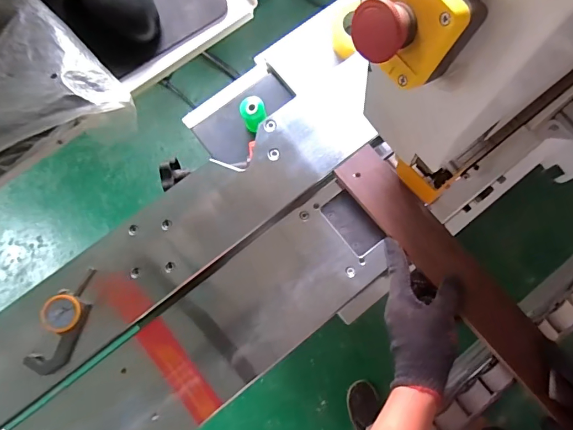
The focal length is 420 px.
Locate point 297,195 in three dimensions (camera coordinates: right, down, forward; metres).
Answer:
(0.017, -0.025, 0.548)

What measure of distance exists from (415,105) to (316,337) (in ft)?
3.62

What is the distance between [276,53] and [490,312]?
0.75 metres

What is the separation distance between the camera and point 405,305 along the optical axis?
0.46 m

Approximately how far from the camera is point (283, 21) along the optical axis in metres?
1.66

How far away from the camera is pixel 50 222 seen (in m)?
1.61

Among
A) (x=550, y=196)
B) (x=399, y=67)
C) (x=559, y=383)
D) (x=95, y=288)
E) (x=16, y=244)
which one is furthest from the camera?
(x=16, y=244)

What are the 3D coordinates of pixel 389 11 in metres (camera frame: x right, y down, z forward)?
(0.065, -0.126, 0.257)

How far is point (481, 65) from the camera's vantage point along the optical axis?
1.006 ft

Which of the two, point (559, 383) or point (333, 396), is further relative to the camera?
point (333, 396)

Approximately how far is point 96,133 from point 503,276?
1319 mm

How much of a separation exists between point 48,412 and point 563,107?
882 millimetres

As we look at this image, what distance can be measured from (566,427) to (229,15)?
565 millimetres

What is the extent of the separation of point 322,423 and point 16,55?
1247 mm

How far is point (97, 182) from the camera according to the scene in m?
1.63

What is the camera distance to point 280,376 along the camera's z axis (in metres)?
1.32

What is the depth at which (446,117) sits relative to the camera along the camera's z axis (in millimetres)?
352

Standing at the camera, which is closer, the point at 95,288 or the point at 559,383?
the point at 559,383

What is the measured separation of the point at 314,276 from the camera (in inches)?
20.38

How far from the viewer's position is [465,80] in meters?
0.32

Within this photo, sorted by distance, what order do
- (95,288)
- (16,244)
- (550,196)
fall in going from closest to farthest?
(95,288) < (550,196) < (16,244)

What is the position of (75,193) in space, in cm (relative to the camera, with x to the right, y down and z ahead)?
(-73.8, -7.3, 162.1)
